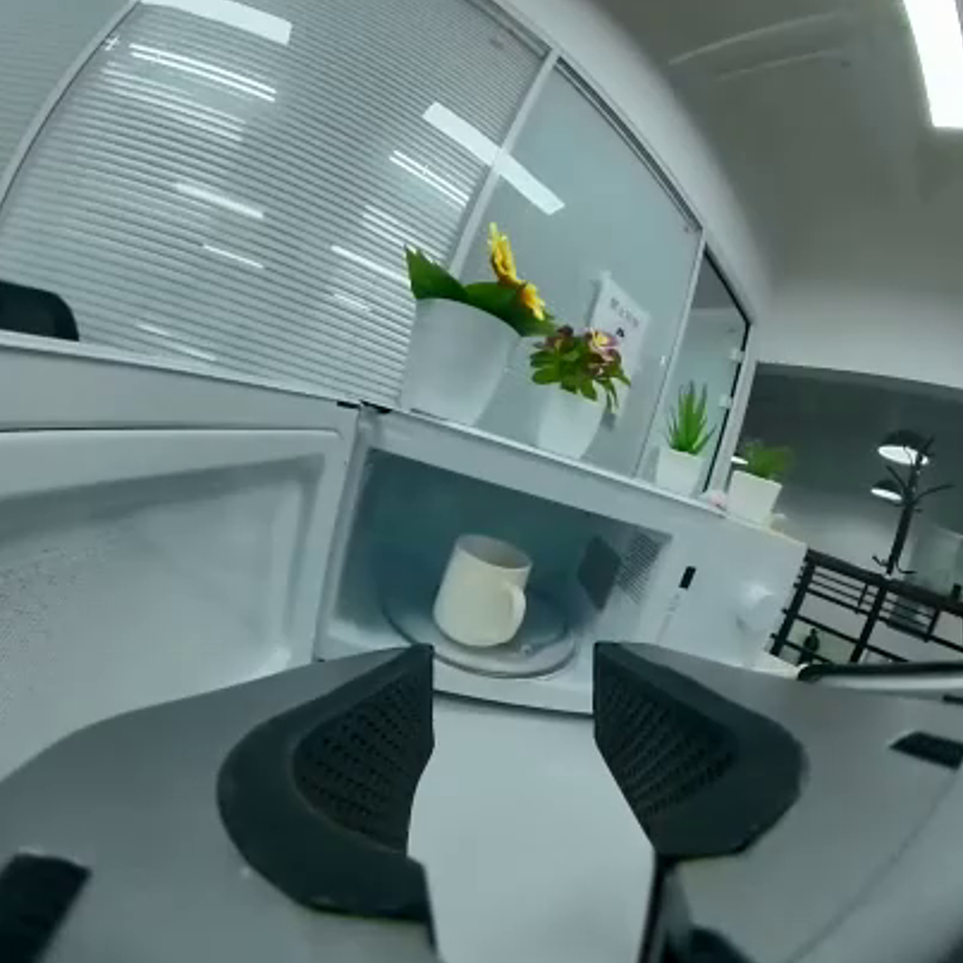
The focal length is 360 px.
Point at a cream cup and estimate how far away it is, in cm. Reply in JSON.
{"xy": [481, 593], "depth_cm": 32.3}
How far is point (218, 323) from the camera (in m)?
0.60
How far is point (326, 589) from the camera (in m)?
0.27
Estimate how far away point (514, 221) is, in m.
0.95
